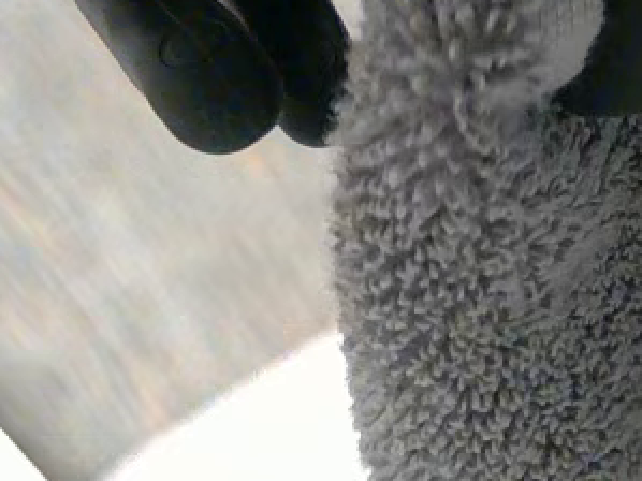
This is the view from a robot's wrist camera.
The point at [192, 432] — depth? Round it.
0.67 metres
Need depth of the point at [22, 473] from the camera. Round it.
0.65 metres
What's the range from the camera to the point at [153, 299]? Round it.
0.65 metres
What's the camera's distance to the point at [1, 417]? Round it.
0.67 metres
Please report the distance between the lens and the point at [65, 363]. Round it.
0.66 metres
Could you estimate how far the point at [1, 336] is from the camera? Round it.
0.65 metres
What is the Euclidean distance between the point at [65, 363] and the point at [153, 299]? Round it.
0.08 metres
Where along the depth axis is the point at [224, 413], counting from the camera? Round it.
0.66 metres
